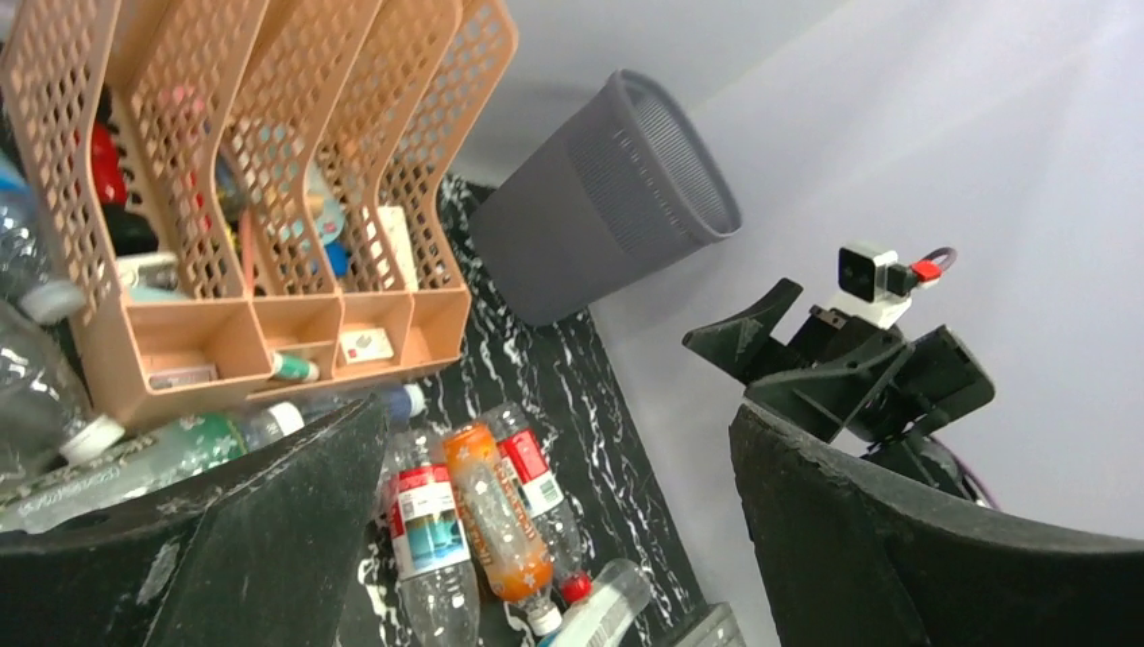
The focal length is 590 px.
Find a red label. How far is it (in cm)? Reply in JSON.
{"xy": [522, 452], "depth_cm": 63.2}
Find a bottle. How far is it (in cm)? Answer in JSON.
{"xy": [506, 542], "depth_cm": 56.8}
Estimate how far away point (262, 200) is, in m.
0.55
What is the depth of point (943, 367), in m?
0.48
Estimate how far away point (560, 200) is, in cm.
74.6
